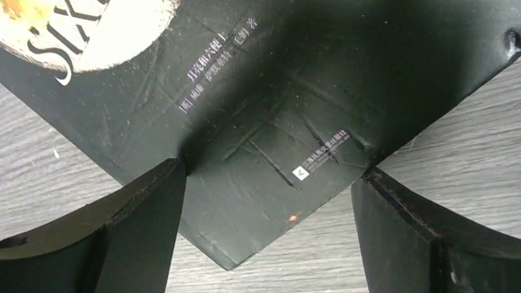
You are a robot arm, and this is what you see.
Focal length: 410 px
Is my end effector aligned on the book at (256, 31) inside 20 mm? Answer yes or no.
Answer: No
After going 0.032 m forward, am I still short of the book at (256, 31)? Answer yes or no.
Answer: No
